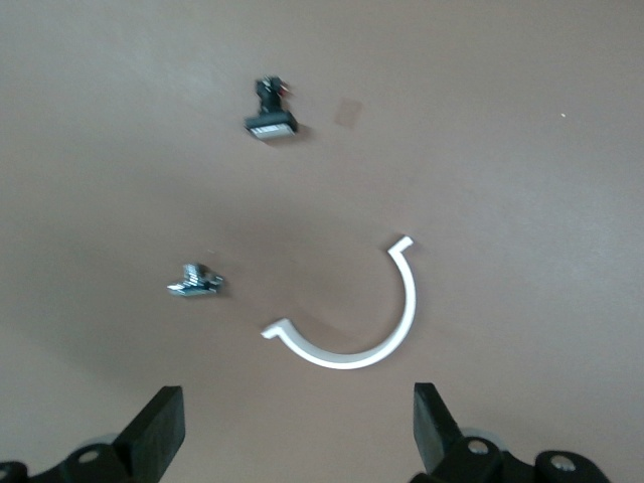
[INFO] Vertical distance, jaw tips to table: 27 centimeters.
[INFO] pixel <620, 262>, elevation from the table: 0 centimeters.
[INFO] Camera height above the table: 43 centimeters.
